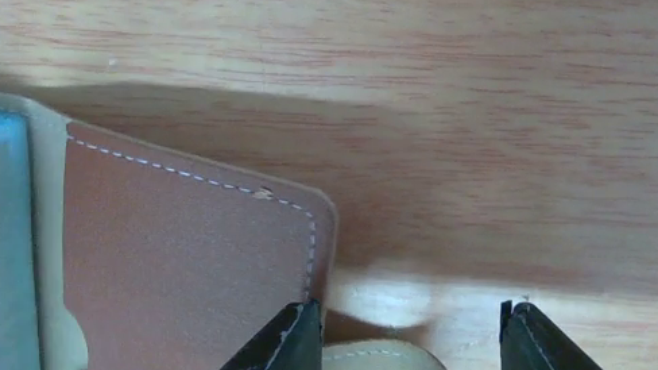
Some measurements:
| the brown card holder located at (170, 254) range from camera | 4 inches |
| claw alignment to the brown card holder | Left by 2 inches; up by 0 inches |
